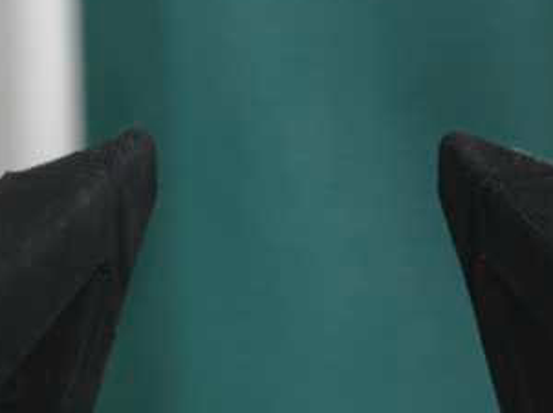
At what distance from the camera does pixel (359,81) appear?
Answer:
I'd say 242 millimeters.
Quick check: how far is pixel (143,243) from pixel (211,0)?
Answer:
Somewhere around 53 millimeters.
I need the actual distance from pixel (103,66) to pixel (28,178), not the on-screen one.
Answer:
Close to 110 millimeters.
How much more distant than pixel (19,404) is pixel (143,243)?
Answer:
Close to 110 millimeters.
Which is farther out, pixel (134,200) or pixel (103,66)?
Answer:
Pixel (103,66) is deeper.
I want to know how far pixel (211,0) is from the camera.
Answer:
Close to 245 millimeters.
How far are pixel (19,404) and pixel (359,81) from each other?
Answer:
My estimate is 129 millimeters.
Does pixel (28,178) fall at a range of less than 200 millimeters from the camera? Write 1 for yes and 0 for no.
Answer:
1
